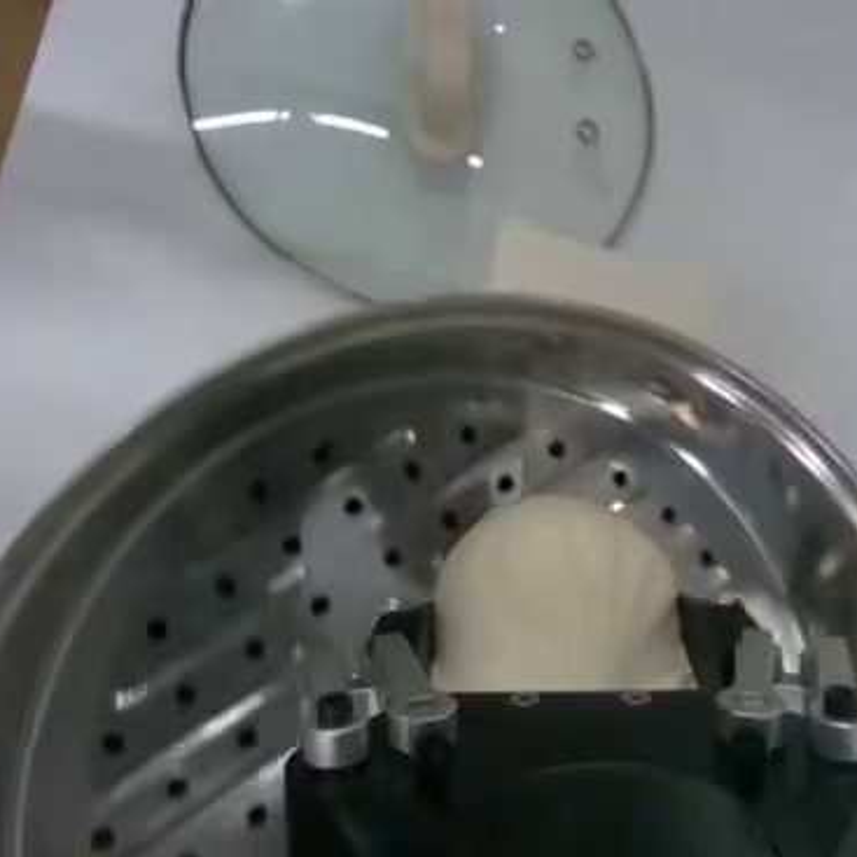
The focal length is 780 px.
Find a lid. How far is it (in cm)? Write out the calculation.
Position in the image: (337, 78)
Edge pixels: (201, 150), (650, 150)
Size in the image = 650 - 201 = 449 px
True size ≈ 26.5 cm
Distance = focal length · true size / size in the image = 780 · 26.5 / 449 = 46.0 cm
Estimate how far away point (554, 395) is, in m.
0.287
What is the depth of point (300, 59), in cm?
45.2
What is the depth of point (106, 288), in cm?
40.7
